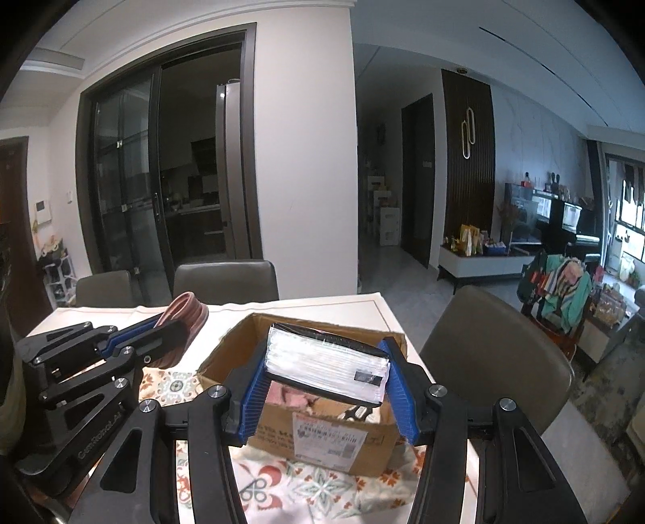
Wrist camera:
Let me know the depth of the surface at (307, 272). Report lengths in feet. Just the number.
5.1
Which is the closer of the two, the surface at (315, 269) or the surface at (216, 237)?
surface at (315, 269)
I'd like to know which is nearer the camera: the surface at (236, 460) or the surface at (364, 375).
surface at (364, 375)
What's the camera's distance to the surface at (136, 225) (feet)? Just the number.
4.7
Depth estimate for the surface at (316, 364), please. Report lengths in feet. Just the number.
0.3
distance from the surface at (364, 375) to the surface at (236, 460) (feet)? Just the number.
1.0
